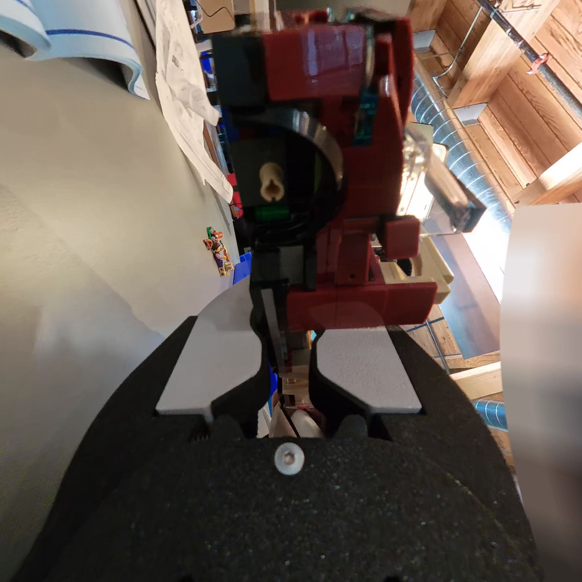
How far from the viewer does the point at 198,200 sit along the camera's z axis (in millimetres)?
370

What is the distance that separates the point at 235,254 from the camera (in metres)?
0.728

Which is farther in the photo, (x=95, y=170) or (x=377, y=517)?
(x=95, y=170)

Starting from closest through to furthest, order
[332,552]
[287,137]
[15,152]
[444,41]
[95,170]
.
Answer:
[332,552], [287,137], [15,152], [95,170], [444,41]

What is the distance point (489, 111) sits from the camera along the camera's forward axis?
246.3 cm

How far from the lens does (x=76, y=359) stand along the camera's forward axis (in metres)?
0.091

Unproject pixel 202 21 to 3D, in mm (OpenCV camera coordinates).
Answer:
(-519, -1590, 1446)

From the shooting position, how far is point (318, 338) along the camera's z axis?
0.275 feet

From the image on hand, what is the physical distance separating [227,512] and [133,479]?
0.77 inches

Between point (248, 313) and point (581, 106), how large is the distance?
94.24 inches

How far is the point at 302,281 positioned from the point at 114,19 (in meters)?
0.148

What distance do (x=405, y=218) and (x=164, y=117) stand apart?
33.0 cm

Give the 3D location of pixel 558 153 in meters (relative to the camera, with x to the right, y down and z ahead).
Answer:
(2.169, -1.120, 1.995)

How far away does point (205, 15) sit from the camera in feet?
4.672

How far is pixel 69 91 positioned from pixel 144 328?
0.124 metres

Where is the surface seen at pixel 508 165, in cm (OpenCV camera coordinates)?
(210.6, -121.8, 238.5)

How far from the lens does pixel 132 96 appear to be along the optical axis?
20.1 cm

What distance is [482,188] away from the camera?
1875 mm

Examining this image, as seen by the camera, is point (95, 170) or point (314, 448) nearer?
point (314, 448)

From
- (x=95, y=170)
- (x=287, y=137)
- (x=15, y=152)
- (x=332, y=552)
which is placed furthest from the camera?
(x=95, y=170)

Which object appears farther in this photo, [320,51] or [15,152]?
[15,152]

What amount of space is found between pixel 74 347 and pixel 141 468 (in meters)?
0.066

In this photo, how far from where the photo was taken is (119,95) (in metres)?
0.178
